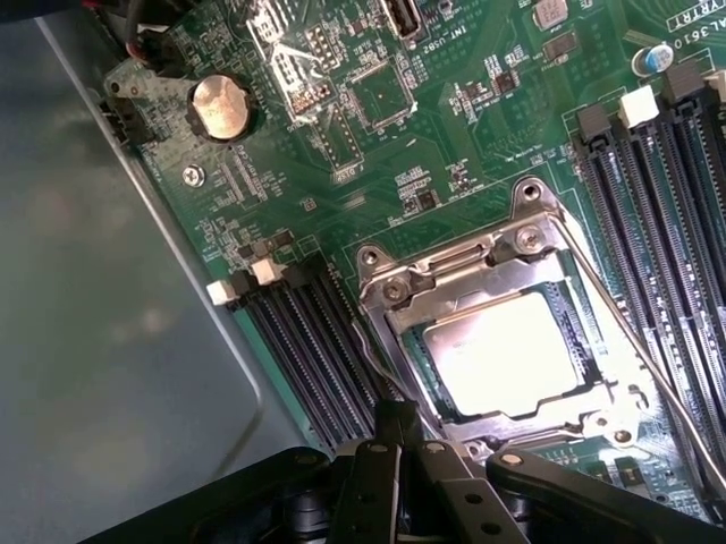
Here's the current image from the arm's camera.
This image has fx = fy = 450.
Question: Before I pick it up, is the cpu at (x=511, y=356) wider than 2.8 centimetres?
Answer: yes

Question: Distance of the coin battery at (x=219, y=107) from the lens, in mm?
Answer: The camera is 145 millimetres from the coin battery at (x=219, y=107).

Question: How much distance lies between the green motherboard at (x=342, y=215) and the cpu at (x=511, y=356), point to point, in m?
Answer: Estimated: 0.074 metres.

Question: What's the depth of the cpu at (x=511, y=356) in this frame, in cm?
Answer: The depth is 14.9 centimetres.

